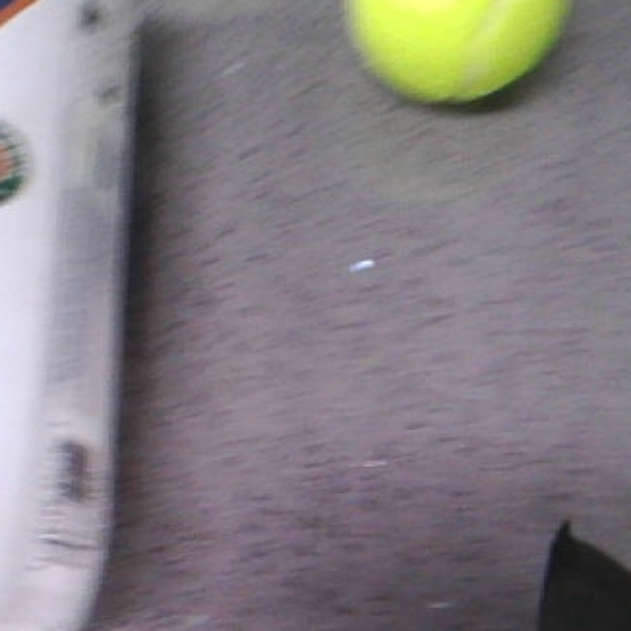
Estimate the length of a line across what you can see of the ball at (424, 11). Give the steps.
Physical size ≈ 7.0 cm
Edges: (345, 11), (568, 11)
Size in the image = 568 − 345 = 223 px
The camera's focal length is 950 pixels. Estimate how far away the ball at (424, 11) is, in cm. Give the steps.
Depth = focal length × physical size / size in the image = 950 × 7.0 / 223 = 29.8 cm
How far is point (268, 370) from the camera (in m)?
0.304
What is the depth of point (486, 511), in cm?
28.0
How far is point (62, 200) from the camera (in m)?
0.258
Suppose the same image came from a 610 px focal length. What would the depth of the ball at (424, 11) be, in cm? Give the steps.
Depth = focal length × physical size / size in the image = 610 × 7.0 / 223 = 19.1 cm
